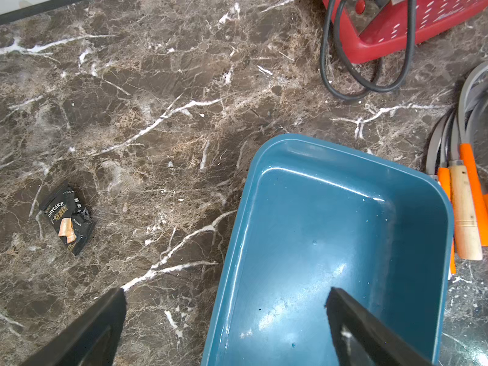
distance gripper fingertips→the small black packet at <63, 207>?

26.3 centimeters.

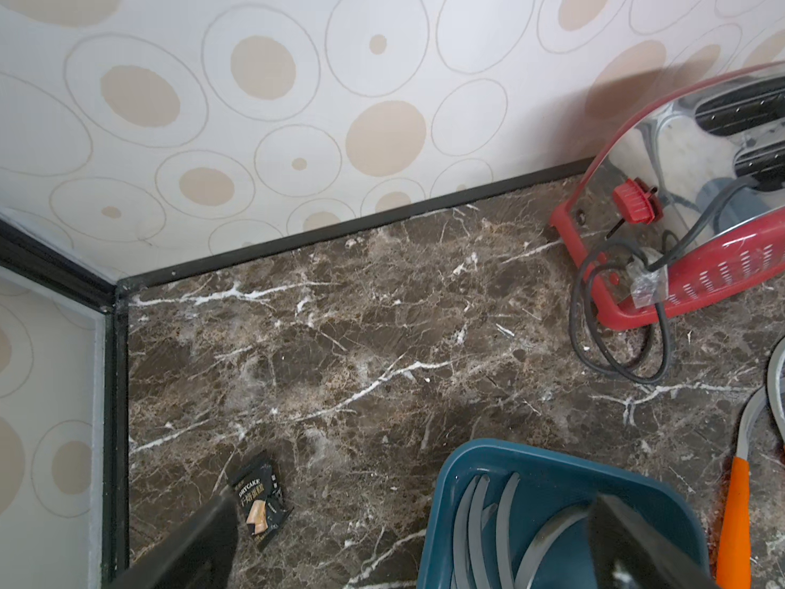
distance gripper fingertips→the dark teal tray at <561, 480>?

35.5 centimeters.

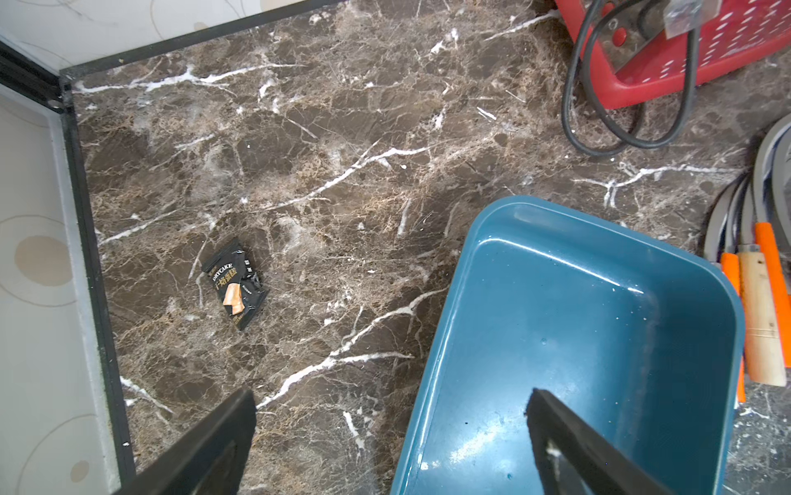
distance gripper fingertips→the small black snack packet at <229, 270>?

25.6 centimeters.

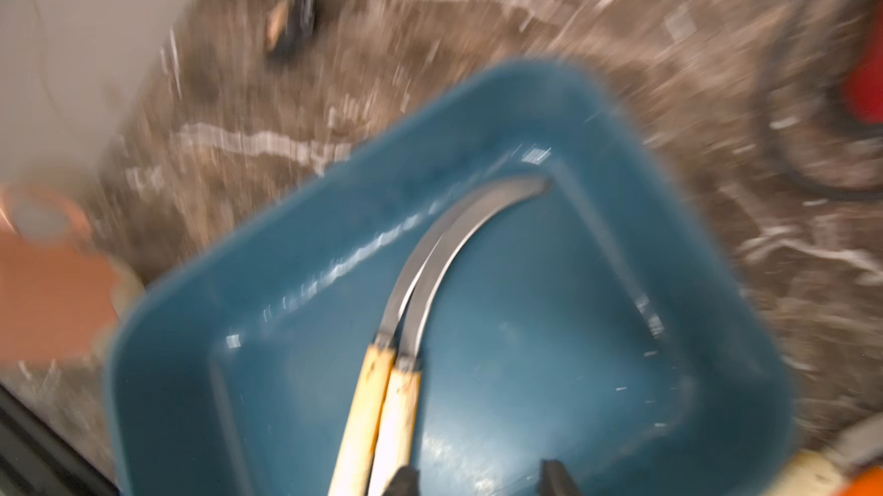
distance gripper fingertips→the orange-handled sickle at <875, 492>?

24.3 centimeters.

